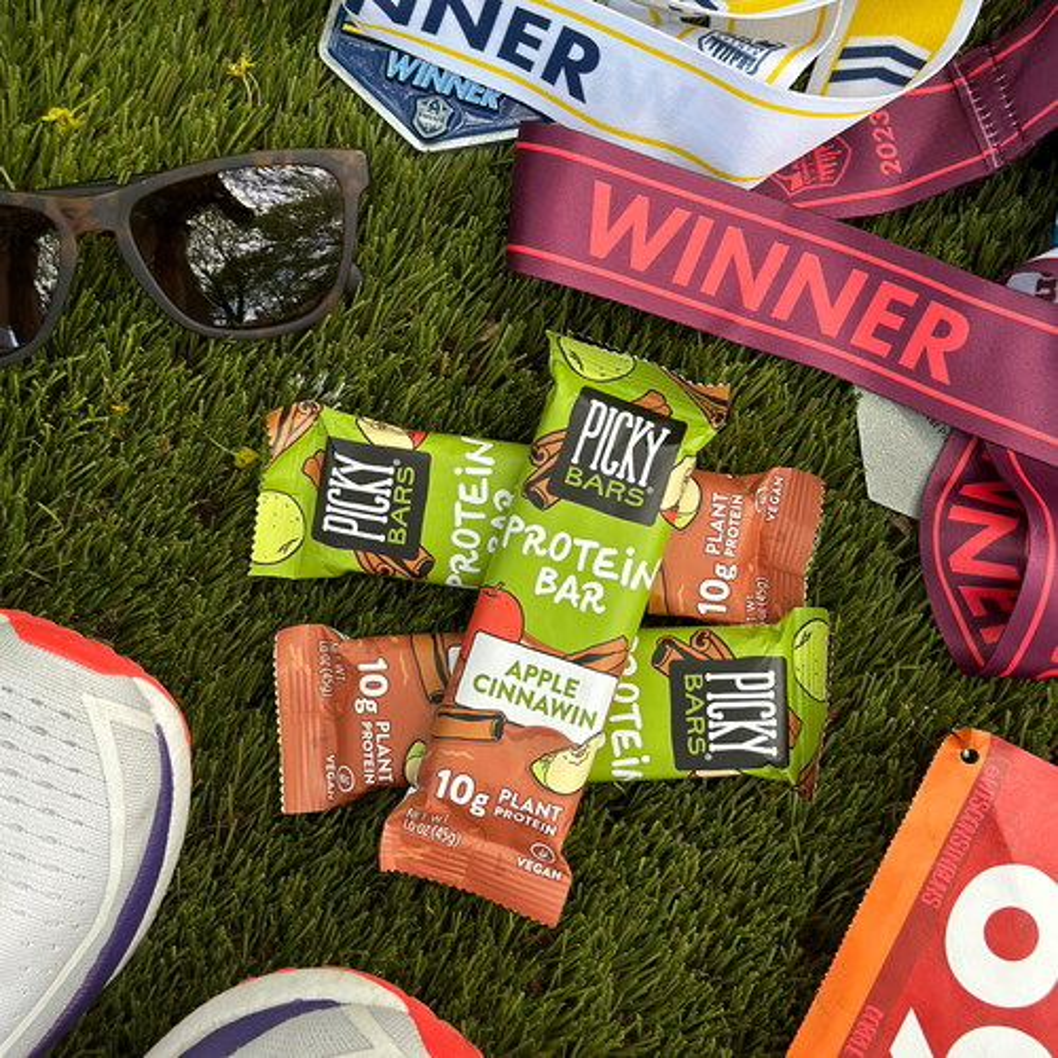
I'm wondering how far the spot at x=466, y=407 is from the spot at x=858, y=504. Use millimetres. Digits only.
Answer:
113
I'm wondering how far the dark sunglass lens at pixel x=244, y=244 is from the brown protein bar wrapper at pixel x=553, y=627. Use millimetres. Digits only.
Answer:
129
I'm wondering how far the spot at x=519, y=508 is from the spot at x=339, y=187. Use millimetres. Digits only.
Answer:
98
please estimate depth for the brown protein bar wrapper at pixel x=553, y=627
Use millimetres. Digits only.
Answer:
380
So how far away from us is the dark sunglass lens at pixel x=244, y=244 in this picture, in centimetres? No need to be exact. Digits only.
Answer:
40
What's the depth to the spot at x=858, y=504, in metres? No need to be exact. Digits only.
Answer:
0.42
